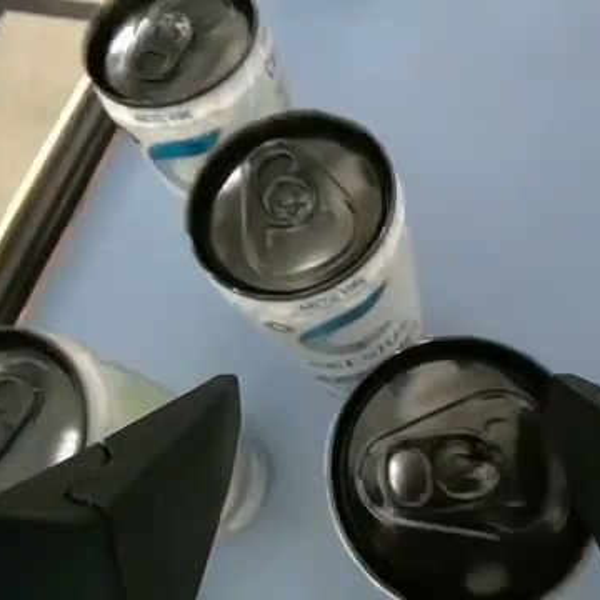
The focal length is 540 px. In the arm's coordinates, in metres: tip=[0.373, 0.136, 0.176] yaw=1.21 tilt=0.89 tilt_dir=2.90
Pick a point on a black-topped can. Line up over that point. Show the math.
Black-topped can: pixel (449, 467)
Spot straight below the gripper: (397, 408)
Error right in the picture: about 0.010 m
Error up in the picture: about -0.012 m
Picture right, in the arm's axes = (cos(yaw), sin(yaw)) = (cos(1.21), sin(1.21)) = (0.353, 0.936)
Picture up, in the arm's axes = (-sin(yaw), cos(yaw)) = (-0.936, 0.353)
Move = error right * picture right + error up * picture up = 0.010 * (0.353, 0.936) + (-0.012) * (-0.936, 0.353) = (0.015, 0.005) m
New position = tip + move = (0.373, 0.136) + (0.015, 0.005) = (0.388, 0.141) m
Length of the move = sqrt(0.015^2 + 0.005^2) = 0.016 m
Lined up before the move (within 0.02 m)? 0.016 < 0.02, so yes
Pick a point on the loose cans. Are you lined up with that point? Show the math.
Loose cans: pixel (292, 207)
Spot straight below the gripper: (397, 408)
Error right in the picture: about -0.023 m
Error up in the picture: about 0.052 m
Picture right, in the arm's axes = (cos(yaw), sin(yaw)) = (cos(1.21), sin(1.21)) = (0.353, 0.936)
Picture up, in the arm's axes = (-sin(yaw), cos(yaw)) = (-0.936, 0.353)
Move = error right * picture right + error up * picture up = -0.023 * (0.353, 0.936) + 0.052 * (-0.936, 0.353) = (-0.057, -0.003) m
New position = tip + move = (0.373, 0.136) + (-0.057, -0.003) = (0.316, 0.133) m
Length of the move = sqrt((-0.057)^2 + (-0.003)^2) = 0.057 m
Lined up (within 0.02 m)? 0.057 >= 0.02, so no
